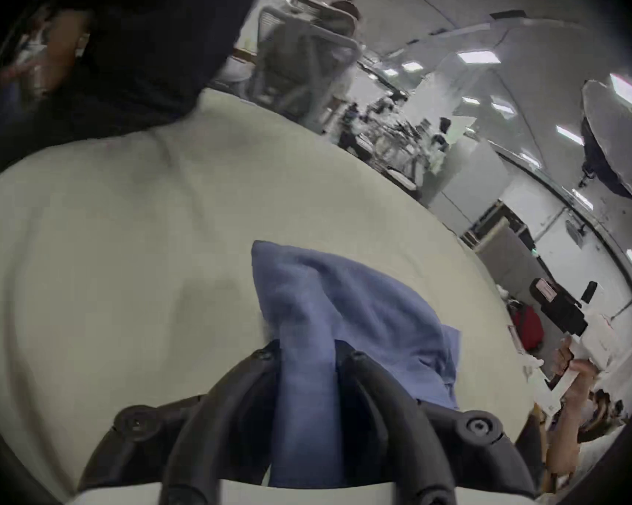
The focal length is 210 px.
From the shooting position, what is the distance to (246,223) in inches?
9.42

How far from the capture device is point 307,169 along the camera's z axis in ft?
1.536

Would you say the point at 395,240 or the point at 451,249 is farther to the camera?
the point at 451,249

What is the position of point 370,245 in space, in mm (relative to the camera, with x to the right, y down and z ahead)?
(96, -12, 365)

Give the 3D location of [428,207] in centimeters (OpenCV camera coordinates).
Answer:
(189.1, -76.5, 317.5)

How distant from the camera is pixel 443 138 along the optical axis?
240.3cm

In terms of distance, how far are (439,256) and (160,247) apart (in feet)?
2.236

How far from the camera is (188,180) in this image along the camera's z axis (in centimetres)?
23.5

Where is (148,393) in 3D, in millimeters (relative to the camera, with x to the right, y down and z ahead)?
(-98, 83, 78)

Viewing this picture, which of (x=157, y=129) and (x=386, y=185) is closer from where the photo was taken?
(x=157, y=129)

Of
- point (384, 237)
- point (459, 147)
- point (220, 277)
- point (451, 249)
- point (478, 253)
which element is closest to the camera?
point (220, 277)

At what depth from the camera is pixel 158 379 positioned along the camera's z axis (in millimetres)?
88

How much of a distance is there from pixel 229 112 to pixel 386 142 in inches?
153.58

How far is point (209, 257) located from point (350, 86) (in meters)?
1.051

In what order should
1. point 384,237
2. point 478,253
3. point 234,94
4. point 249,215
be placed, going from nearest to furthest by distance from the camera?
point 249,215, point 384,237, point 234,94, point 478,253

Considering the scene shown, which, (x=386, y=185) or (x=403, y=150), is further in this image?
(x=403, y=150)

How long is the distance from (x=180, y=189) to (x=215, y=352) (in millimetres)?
200

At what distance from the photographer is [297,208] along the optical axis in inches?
12.61

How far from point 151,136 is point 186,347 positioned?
0.368 meters

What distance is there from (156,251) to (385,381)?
0.194 meters

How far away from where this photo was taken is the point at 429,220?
90.7 cm

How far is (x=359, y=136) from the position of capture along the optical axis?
11.165ft

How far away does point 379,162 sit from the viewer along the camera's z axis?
11.817ft
